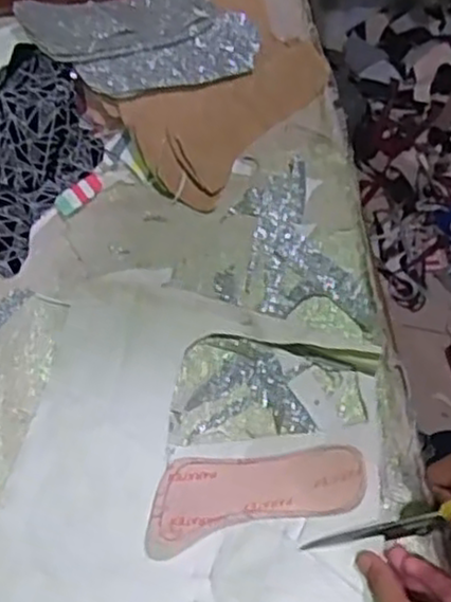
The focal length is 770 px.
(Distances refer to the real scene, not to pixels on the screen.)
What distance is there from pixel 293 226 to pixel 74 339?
0.212 meters

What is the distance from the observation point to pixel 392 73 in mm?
1652

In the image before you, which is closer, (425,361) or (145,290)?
(145,290)

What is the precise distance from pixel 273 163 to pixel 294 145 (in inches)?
1.09

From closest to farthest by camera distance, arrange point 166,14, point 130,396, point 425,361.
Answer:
point 130,396 < point 166,14 < point 425,361

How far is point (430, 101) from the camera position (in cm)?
161.2

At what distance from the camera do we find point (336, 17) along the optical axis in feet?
5.783

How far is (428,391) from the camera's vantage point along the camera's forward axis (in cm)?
138.6

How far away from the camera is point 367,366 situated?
2.035ft

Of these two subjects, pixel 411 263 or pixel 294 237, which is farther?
pixel 411 263

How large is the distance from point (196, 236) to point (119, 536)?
265 millimetres

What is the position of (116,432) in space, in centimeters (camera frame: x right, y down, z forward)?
(-8.8, 10.7, 61.3)

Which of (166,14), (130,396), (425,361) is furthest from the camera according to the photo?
(425,361)

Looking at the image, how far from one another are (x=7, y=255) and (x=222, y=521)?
299 millimetres

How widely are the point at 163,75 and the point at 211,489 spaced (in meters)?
0.369

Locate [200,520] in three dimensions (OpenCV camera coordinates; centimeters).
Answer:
(-1.9, 16.5, 56.3)

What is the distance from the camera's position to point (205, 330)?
640mm

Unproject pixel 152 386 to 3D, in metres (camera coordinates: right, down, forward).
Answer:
(-0.060, 0.071, 0.628)

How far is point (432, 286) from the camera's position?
4.830ft

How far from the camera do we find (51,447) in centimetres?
60.9

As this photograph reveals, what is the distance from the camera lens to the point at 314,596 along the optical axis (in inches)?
20.83

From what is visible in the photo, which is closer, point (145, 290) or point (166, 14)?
point (145, 290)

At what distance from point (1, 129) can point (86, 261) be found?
0.129m
